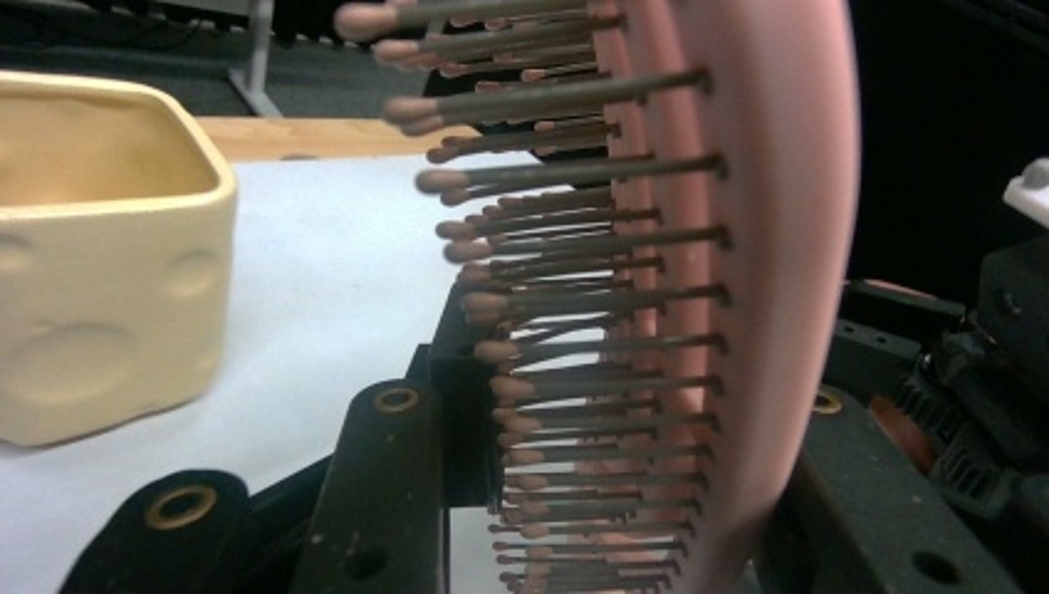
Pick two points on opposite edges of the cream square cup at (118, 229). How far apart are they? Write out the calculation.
Actual size ~ 13.1 cm
Edge pixels: (118, 82), (118, 421)
Size in pixels = 421 - 82 = 339 px
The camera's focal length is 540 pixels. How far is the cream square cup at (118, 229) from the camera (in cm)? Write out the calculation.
Distance from the camera = focal length * actual size / size in pixels = 540 * 13.1 / 339 = 20.9 cm
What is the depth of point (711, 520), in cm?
6.9
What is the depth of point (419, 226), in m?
0.410
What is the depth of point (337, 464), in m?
0.062
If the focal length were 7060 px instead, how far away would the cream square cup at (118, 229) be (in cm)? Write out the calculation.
Distance from the camera = focal length * actual size / size in pixels = 7060 * 13.1 / 339 = 272.8 cm
